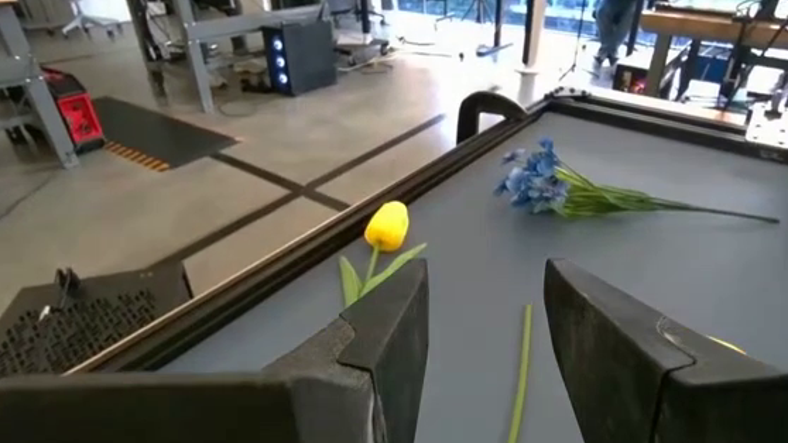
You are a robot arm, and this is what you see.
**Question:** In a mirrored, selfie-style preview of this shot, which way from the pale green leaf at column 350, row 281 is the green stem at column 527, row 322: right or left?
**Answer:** left

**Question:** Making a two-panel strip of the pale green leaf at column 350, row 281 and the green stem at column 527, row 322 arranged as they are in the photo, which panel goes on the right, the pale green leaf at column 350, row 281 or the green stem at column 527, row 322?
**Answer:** the green stem

